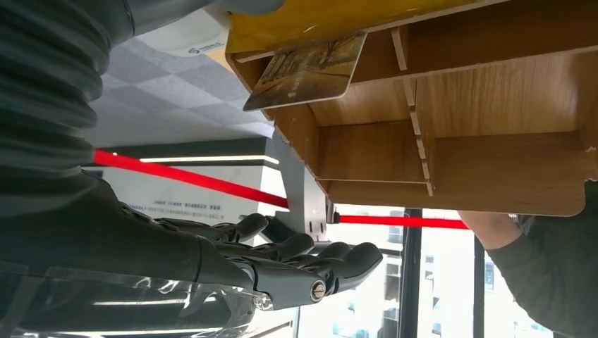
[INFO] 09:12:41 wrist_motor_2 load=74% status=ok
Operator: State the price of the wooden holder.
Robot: Can't tell from the photo.
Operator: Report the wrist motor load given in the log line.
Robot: 74%
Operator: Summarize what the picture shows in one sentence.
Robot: A dark robotic hand is beside a compartmented wooden holder with a card in it, in a room with bright windows and a red band stretched across.
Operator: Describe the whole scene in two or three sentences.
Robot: A dark robotic hand with a ribbed sleeve reaches in from the left, near a wooden holder divided into compartments with a picture card at one of them. A bright red band stretches across the view behind them. In the background are a checkered grey floor, bright windows and part of a person in dark clothing.
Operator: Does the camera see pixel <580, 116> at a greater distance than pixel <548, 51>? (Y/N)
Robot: Y.
